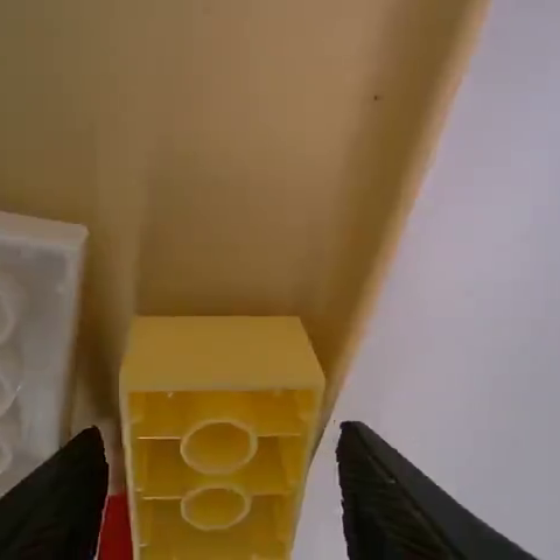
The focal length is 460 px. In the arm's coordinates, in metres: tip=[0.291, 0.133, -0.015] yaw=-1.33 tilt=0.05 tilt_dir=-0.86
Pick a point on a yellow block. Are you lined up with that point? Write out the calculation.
Yellow block: pixel (223, 352)
Where the gripper would land: (224, 449)
Gap right in the picture ≈ 0.000 m
Gap up in the picture ≈ 0.029 m
Picture right, in the arm's axes = (cos(yaw), sin(yaw)) = (cos(-1.33), sin(-1.33)) = (0.238, -0.971)
Picture up, in the arm's axes = (-sin(yaw), cos(yaw)) = (0.971, 0.238)
Move = gap right × picture right + gap up × picture up = 0.000 × (0.238, -0.971) + 0.029 × (0.971, 0.238) = (0.028, 0.007) m
Goal = tip + move = (0.291, 0.133) + (0.028, 0.007) = (0.319, 0.140) m
Length of the move = √(0.028² + 0.007²) = 0.029 m
Lined up (within 0.02 m)? 0.029 ≥ 0.02, so no
